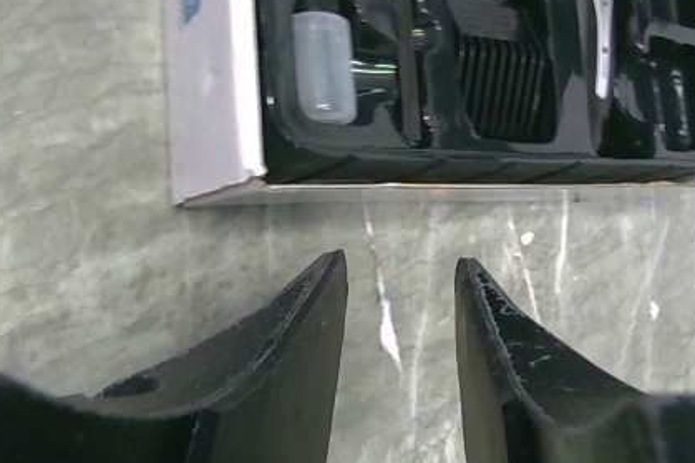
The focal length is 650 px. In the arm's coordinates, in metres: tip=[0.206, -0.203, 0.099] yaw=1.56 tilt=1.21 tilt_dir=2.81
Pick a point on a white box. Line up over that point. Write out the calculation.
White box: at (219, 168)
Going straight down, the gripper lands at: (240, 287)
Offset right in the picture ≈ -0.028 m
Offset up in the picture ≈ 0.027 m
Picture right, in the arm's axes = (cos(yaw), sin(yaw)) = (cos(1.56), sin(1.56)) = (0.011, 1.000)
Picture up, in the arm's axes = (-sin(yaw), cos(yaw)) = (-1.000, 0.011)
Move = offset right × picture right + offset up × picture up = -0.028 × (0.011, 1.000) + 0.027 × (-1.000, 0.011) = (-0.027, -0.028) m
New position = tip + move = (0.206, -0.203) + (-0.027, -0.028) = (0.179, -0.231) m
Distance to move = √((-0.027)² + (-0.028)²) = 0.039 m
Already lined up (within 0.02 m)? 0.039 ≥ 0.02, so no
